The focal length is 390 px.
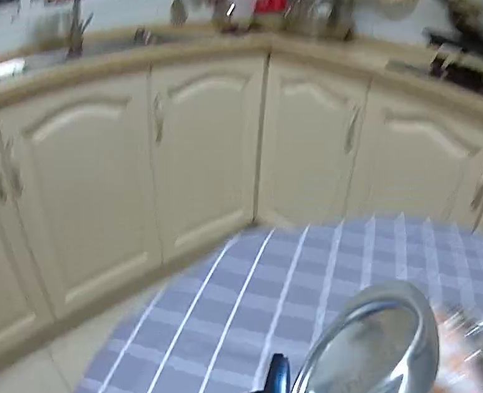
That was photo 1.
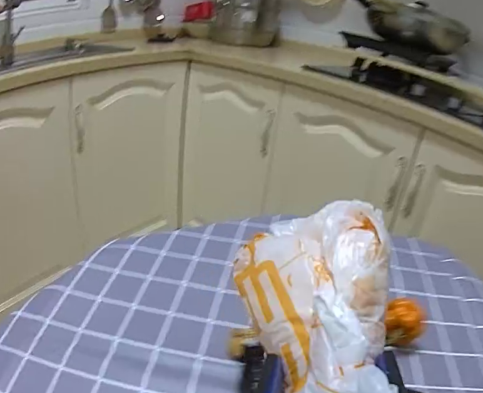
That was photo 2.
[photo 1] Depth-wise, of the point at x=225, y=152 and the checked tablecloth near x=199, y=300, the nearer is the checked tablecloth near x=199, y=300.
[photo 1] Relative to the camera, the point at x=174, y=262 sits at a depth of 133.0 centimetres.
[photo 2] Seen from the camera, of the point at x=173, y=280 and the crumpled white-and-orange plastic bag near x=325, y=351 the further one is the point at x=173, y=280.
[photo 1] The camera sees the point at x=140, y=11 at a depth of 143.9 centimetres.
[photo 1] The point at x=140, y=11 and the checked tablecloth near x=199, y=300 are 147.8 centimetres apart.
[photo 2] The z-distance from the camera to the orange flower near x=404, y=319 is 26.5 centimetres.
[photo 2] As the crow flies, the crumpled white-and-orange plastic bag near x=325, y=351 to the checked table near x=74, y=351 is 22.7 centimetres.
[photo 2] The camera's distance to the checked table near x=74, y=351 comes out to 25.4 centimetres.
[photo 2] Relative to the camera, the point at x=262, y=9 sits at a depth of 142.2 centimetres.
